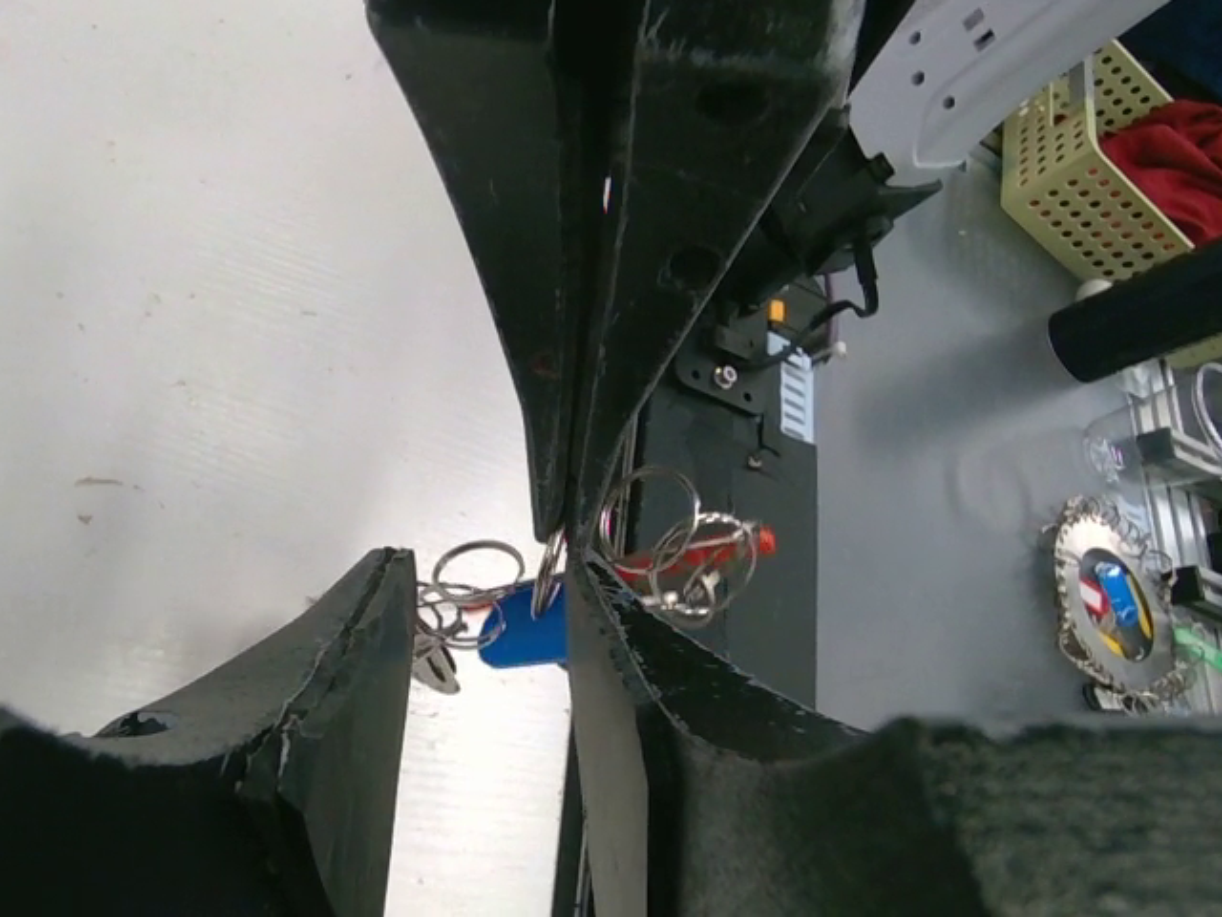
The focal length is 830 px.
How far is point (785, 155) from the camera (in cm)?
10.3
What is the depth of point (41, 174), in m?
0.373
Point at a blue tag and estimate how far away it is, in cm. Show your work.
Location: (533, 644)
Edge pixels: (522, 583), (522, 665)
Size in pixels = 665 − 583 = 82 px
Real size ≈ 2.1 cm
Depth = focal length × real size / size in pixels = 830 × 2.1 / 82 = 21.3 cm
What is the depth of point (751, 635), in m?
0.468
